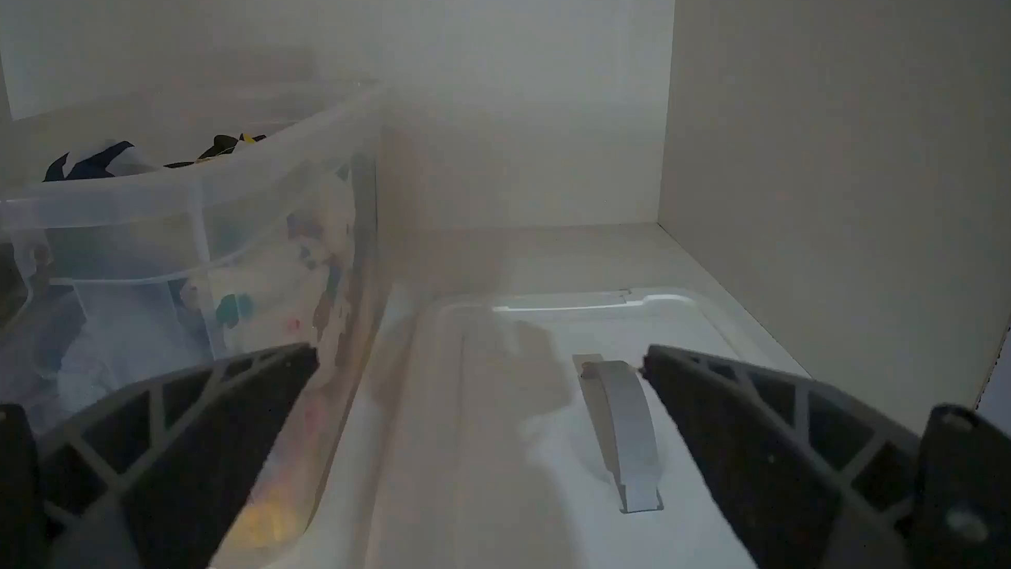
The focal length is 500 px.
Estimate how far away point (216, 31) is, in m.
0.634
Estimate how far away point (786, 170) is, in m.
0.440
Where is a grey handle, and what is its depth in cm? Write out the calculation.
Location: (630, 418)
Edge pixels: (607, 361), (650, 510)
Apparent size = sqrt((650 - 607)^2 + (510 - 361)^2) = 155 px
True size ≈ 9.6 cm
Distance from the camera = focal length * true size / apparent size = 500 * 9.6 / 155 = 31.0 cm
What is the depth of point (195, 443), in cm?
6.8
